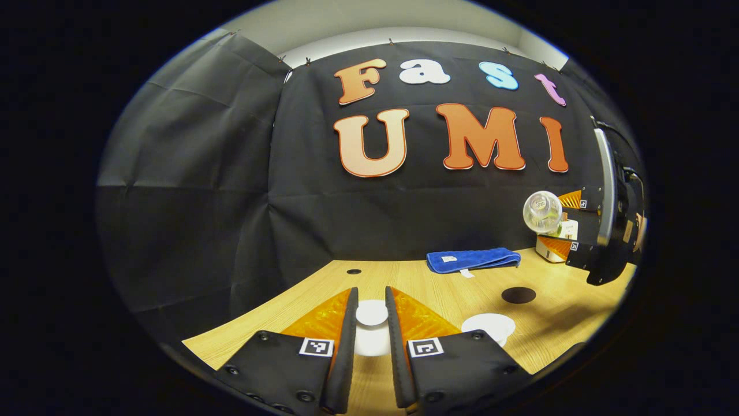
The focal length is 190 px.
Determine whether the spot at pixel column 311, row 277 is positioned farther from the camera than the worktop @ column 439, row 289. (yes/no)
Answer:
yes
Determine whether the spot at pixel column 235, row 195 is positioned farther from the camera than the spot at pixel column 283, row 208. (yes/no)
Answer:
no
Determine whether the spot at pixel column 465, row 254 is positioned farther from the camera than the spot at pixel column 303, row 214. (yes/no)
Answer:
no
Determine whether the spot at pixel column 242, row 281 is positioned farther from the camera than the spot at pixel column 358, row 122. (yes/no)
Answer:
no
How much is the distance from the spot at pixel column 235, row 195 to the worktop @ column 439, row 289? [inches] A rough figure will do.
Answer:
29
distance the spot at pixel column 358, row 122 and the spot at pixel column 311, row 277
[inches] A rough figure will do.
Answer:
27
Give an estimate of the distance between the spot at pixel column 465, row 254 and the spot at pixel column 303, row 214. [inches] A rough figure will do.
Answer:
27
